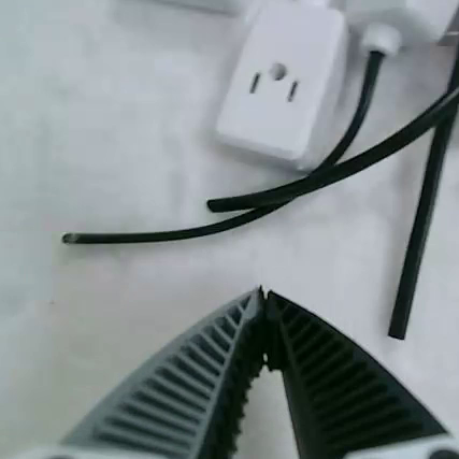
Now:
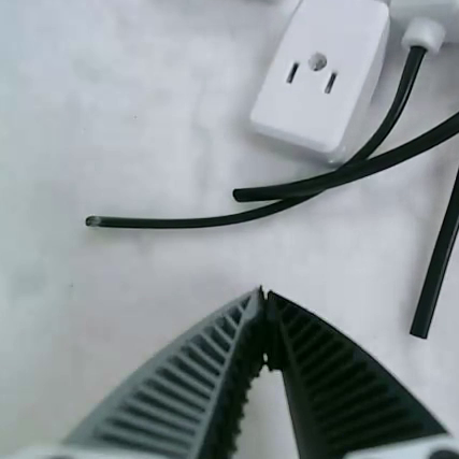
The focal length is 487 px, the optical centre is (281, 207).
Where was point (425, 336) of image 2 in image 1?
[402, 337]
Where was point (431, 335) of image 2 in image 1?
[409, 336]
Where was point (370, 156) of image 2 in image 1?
[338, 162]
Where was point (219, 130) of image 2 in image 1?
[189, 144]
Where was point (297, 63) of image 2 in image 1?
[258, 74]
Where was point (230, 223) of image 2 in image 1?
[206, 233]
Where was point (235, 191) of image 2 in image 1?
[210, 202]
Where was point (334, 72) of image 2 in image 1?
[296, 81]
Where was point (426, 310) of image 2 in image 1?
[402, 311]
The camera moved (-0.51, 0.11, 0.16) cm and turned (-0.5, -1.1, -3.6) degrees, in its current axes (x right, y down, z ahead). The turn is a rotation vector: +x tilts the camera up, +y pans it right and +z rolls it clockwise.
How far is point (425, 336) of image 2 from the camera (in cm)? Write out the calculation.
Match in image 1: (402, 337)
Lens distortion: small
Corrected for the turn = (402, 337) rotated by (0.5, 1.1, 3.6) degrees = (403, 341)
Parallax in x = 403 - 425 = -22 px
Pixels from centre = 403 - 281 = 122 px
Depth = (focal length × move right - pixels from centre × move ahead) / parallax = (487 × (-0.51) - 122 × 0.16) / (-22) = (-248.37 - 19.52) / (-22) = -267.89 / (-22) = 12.2 cm
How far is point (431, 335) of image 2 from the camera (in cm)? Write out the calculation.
Match in image 1: (409, 336)
Lens distortion: small
Corrected for the turn = (409, 336) rotated by (0.5, 1.1, 3.6) degrees = (410, 340)
Parallax in x = 410 - 431 = -21 px
Pixels from centre = 410 - 281 = 129 px
Depth = (focal length × move right - pixels from centre × move ahead) / parallax = (487 × (-0.51) - 129 × 0.16) / (-21) = (-248.37 - 20.64) / (-21) = -269.01 / (-21) = 12.8 cm
